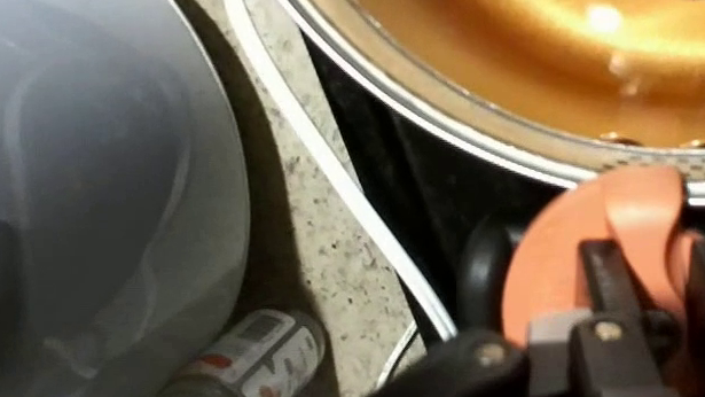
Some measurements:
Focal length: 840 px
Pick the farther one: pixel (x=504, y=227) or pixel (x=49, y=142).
pixel (x=49, y=142)
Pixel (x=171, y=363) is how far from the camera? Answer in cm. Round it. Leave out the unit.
37
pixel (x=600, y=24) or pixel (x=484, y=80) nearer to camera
pixel (x=484, y=80)
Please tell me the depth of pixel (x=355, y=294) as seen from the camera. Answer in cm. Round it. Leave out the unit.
42
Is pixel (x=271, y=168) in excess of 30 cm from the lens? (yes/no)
Yes
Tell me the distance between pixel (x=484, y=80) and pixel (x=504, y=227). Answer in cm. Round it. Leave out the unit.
6
